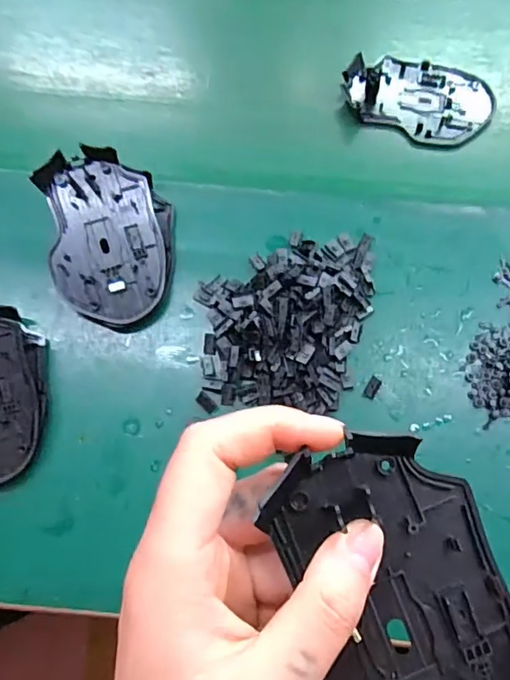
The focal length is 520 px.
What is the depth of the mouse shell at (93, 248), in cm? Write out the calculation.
Opposite edges: (107, 147), (108, 328)
Physical span ≈ 12.3 cm
Span in the image = √((108 - 107)² + (328 - 147)²) = 181 px
Distance from the camera = focal length · physical span / span in the image = 520 · 12.3 / 181 = 35.3 cm
